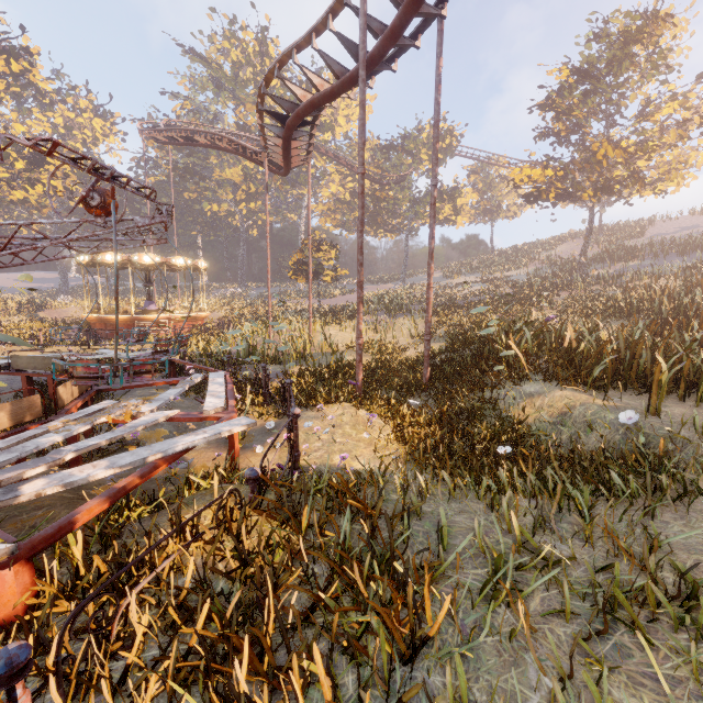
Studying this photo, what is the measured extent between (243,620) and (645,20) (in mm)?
30471

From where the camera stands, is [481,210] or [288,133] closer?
[288,133]

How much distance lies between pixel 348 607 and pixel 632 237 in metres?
52.8

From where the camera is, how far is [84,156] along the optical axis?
3920 mm

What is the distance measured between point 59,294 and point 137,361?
7544 cm

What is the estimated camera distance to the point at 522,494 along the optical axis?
3.76 m

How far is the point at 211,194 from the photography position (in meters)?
59.3

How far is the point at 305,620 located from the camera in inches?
88.3

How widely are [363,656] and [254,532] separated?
5.22 ft

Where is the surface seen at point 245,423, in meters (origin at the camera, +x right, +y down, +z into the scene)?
(-1.48, 1.00, 4.89)

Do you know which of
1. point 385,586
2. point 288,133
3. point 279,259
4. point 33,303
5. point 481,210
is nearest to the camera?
point 385,586

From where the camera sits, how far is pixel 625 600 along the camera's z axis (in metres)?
2.09

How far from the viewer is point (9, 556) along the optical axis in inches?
97.3

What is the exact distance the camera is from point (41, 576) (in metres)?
2.95

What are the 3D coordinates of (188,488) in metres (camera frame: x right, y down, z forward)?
(-1.97, 1.65, 4.23)

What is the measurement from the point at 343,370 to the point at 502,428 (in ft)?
21.8

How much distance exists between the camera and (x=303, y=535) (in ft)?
9.89

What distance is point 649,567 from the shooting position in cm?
215

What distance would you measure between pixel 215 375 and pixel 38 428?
11.2 ft

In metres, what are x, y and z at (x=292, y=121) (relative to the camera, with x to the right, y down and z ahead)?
(-2.01, -7.89, 12.05)

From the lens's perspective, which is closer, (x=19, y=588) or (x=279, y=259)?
(x=19, y=588)

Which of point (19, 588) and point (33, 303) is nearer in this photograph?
point (19, 588)

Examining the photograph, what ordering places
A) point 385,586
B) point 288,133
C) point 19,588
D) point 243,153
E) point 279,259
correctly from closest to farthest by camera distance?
point 385,586
point 19,588
point 288,133
point 243,153
point 279,259
